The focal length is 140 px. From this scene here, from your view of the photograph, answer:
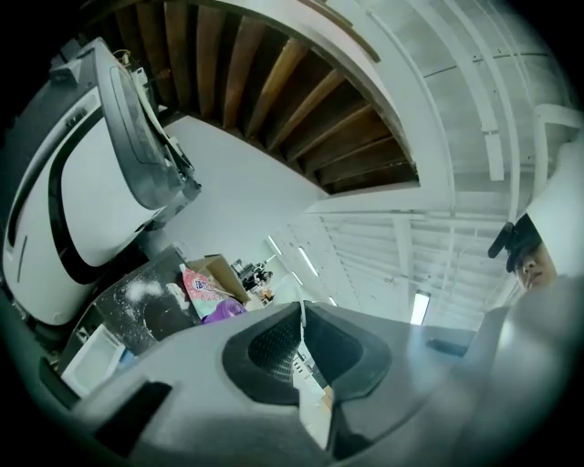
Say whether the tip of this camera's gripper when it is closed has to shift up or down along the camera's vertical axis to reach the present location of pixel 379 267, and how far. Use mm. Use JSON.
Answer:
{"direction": "down", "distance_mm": 501}

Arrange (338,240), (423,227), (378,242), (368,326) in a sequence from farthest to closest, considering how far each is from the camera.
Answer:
(338,240), (378,242), (423,227), (368,326)

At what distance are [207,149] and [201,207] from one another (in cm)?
63.0

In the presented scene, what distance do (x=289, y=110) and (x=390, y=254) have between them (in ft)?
6.679

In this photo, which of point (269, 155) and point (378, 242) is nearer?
point (269, 155)

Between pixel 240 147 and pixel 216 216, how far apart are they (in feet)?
2.703

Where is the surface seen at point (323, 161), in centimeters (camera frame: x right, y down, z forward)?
(26.8, -74.0, 130.5)

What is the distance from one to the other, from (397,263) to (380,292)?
4.065ft

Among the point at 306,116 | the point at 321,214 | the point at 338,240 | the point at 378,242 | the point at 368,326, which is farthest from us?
the point at 338,240

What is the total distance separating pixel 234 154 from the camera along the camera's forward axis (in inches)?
52.37

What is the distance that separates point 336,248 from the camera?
2709 millimetres

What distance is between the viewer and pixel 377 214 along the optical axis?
1.321 metres

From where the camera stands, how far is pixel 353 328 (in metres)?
0.062

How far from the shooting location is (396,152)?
85.5cm

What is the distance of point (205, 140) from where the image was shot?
3.742ft

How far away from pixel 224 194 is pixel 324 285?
3943 millimetres

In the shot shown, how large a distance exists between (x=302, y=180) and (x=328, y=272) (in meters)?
2.641

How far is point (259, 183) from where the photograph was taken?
1536 millimetres

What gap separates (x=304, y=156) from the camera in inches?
57.28

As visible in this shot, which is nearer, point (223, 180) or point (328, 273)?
point (223, 180)

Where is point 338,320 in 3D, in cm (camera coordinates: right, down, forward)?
(2.5, 5.2, 7.3)

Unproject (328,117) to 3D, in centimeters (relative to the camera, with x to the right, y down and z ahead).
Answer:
(23.0, -85.2, 81.3)

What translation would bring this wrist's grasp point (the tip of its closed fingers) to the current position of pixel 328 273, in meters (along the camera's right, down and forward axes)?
(0.855, 1.014, 3.517)

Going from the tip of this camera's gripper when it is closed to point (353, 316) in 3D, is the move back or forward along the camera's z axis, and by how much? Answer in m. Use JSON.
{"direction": "back", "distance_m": 0.036}

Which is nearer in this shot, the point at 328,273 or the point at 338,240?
the point at 338,240

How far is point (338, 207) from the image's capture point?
173.7cm

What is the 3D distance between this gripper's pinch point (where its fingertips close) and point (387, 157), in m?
1.304
